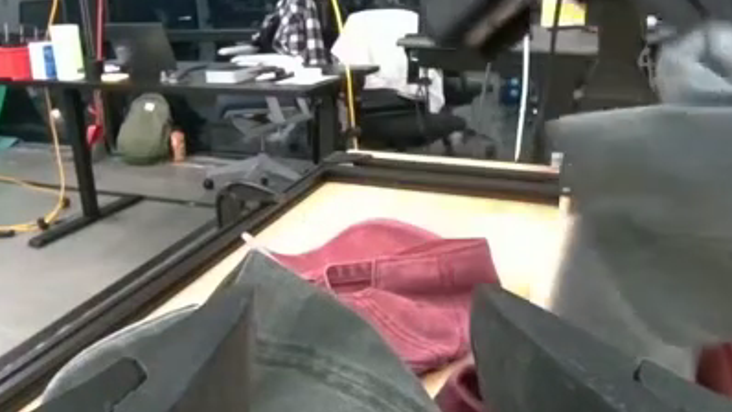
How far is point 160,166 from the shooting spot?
324.9 centimetres

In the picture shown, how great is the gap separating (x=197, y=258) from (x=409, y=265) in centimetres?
19.6

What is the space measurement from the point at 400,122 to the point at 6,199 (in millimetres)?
1891

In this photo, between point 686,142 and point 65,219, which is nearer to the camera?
point 686,142

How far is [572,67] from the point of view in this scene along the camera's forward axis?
113.7 centimetres

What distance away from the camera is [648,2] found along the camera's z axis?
26.7 cm

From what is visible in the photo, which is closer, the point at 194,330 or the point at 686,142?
the point at 194,330

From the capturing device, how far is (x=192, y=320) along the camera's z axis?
0.279ft

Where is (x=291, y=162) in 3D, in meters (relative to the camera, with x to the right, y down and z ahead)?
(-0.389, -0.221, 3.045)

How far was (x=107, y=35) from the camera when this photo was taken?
7.068ft

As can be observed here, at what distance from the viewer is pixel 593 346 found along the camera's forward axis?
0.266ft

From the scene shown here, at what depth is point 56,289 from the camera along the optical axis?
6.242ft

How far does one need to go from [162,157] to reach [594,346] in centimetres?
351.9

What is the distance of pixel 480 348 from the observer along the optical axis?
4.01 inches

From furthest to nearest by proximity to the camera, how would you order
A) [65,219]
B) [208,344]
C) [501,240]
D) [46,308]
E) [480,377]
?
[65,219], [46,308], [501,240], [480,377], [208,344]

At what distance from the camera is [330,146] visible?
232.2 centimetres

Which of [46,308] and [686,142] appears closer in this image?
[686,142]

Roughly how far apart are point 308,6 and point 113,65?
90.9cm

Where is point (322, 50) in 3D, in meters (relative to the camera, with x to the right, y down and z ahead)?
(-0.196, -0.684, 2.620)

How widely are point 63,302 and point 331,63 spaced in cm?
134.8

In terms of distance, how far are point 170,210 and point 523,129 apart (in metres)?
1.854

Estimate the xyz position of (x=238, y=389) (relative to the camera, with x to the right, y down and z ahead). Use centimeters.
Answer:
(-2.0, 2.8, 8.9)

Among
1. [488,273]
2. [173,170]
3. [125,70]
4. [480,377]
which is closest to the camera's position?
[480,377]
